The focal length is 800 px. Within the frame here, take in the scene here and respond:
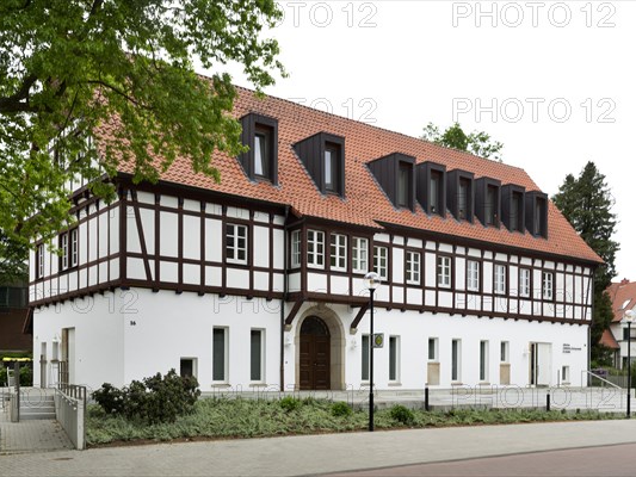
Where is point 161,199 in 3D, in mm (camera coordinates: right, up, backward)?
(-4461, 1107, -22776)

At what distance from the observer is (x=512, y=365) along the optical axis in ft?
109

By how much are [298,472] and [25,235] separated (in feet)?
36.0

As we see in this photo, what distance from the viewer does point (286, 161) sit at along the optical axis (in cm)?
2765

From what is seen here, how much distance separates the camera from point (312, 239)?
25.5 meters

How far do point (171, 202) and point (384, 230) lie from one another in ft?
27.1

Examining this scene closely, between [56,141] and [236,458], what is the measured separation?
794cm

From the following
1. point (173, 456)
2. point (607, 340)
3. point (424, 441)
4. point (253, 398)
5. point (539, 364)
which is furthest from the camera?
point (607, 340)

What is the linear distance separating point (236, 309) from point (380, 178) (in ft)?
30.6

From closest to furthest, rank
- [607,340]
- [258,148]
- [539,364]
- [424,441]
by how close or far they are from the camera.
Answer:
[424,441] < [258,148] < [539,364] < [607,340]

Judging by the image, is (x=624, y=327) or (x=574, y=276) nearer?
(x=574, y=276)

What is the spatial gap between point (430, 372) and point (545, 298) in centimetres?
806

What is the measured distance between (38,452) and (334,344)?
44.8ft

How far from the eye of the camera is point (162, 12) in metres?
14.7

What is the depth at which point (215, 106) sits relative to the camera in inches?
600

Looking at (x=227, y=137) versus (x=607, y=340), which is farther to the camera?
(x=607, y=340)

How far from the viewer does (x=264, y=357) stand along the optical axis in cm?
2489

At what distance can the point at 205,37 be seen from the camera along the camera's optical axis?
49.6ft

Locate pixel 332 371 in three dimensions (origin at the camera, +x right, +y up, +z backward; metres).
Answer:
(0.49, -4.55, -27.20)

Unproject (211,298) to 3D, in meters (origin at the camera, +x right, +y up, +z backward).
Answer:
(-3.15, -1.79, -23.66)

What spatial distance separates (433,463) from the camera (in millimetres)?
14133

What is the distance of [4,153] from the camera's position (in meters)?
18.3

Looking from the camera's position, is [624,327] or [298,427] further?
[624,327]
